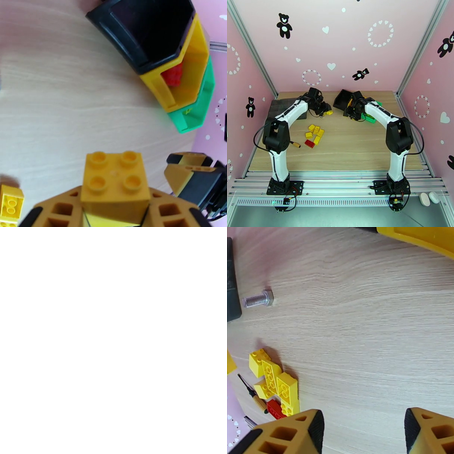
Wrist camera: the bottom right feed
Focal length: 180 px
How far must the arm move sideways so the gripper is aligned with the bolt at (258, 298)?
=> It's 15.2 cm left.
How far forward is the bolt at (258, 298), measured from the fingertips along where the gripper points?
=> Around 16.7 cm to go.
